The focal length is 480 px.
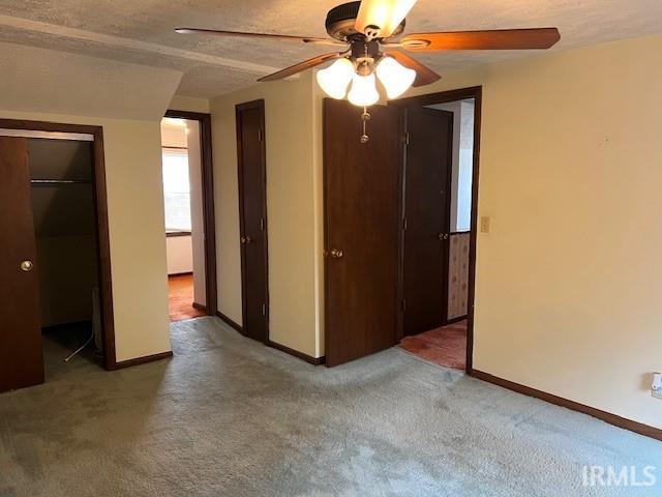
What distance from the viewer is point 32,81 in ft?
9.53

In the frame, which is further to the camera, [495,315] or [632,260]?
[495,315]

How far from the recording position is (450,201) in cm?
461

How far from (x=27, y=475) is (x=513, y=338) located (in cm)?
289

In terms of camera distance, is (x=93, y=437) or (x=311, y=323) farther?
(x=311, y=323)

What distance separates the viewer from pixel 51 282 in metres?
4.53

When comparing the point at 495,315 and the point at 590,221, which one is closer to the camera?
the point at 590,221

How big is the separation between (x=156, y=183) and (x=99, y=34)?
1345 millimetres

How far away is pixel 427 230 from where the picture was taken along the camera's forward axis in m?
4.39

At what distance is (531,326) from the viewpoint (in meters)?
3.12

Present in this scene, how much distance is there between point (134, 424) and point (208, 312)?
2.28m

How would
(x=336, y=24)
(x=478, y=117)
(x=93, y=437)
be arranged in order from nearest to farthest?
(x=336, y=24) < (x=93, y=437) < (x=478, y=117)

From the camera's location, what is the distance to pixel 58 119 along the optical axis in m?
3.25

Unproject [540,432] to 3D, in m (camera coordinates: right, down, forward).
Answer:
(1.19, 1.04, 2.71)

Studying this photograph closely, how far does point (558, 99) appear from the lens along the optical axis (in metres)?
2.87

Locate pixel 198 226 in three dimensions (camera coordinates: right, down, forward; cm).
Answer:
(-140, -23, 502)

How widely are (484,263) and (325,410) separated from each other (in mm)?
1481

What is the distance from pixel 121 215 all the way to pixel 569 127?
3100 mm

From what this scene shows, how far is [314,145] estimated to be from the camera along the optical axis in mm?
3484

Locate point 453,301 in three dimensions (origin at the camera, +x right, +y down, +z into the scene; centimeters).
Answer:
(123, 54, 480)

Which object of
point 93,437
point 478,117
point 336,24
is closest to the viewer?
point 336,24

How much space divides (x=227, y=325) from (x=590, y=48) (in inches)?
146

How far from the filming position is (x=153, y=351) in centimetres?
380
